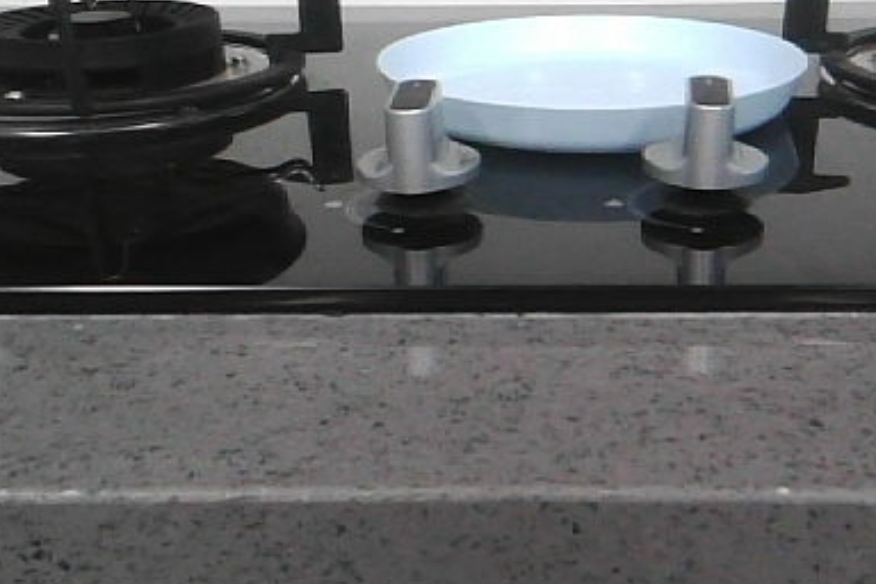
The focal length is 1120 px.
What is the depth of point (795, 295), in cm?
31.1
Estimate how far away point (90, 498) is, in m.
0.236
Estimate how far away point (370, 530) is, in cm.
23.7
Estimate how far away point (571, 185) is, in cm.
41.7
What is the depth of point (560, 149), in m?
0.416
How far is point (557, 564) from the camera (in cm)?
23.9
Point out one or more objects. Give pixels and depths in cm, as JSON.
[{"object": "black glass cooktop", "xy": [546, 231], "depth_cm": 86.1}]
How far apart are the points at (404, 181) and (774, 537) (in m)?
0.172
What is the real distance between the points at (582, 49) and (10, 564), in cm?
39.9
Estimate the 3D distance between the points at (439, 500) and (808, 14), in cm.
37.0
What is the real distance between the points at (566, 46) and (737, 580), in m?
0.378
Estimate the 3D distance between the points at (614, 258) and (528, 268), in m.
0.067
